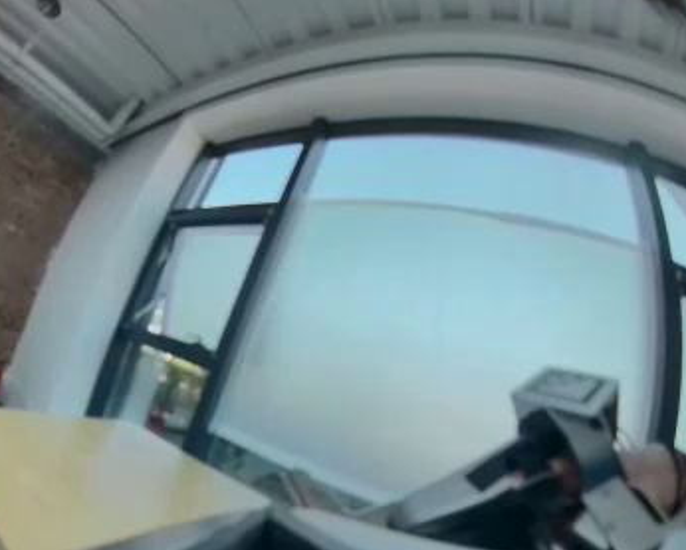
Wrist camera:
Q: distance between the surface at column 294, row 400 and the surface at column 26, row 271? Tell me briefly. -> Just about 2.65m.
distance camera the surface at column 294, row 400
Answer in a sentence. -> It's 1.21m away.
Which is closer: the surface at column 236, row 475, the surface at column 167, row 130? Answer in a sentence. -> The surface at column 236, row 475 is in front.
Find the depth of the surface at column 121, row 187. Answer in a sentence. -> It's 1.95m away.
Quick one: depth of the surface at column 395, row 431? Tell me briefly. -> About 1.05m.
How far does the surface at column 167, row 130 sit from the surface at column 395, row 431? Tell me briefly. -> Best guess: 2.60m.
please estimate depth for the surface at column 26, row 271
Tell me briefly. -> About 1.75m.
